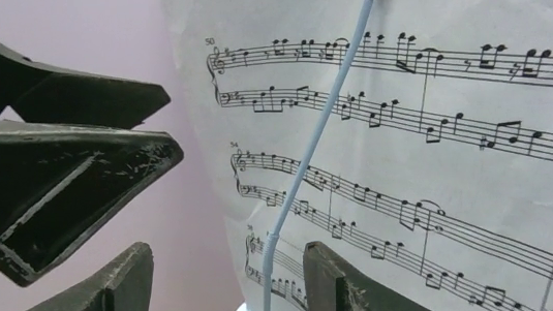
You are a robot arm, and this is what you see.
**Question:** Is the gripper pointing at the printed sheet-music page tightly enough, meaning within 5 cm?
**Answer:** Nope.

